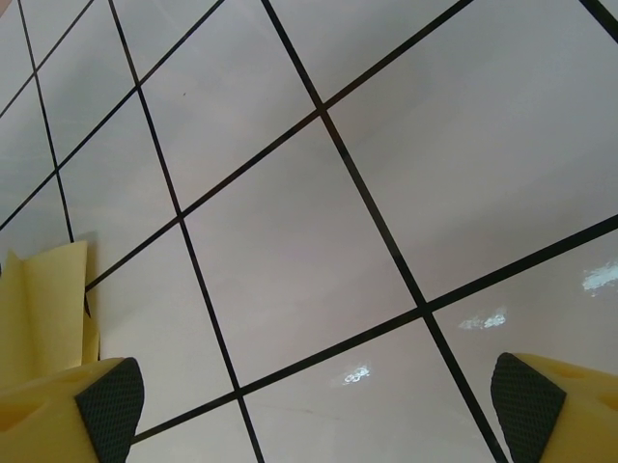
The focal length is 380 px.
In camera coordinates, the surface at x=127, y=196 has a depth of 0.24 m.
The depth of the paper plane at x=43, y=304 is 0.26 m.
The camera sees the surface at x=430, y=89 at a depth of 0.15 m.
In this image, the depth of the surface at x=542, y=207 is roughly 0.13 m.
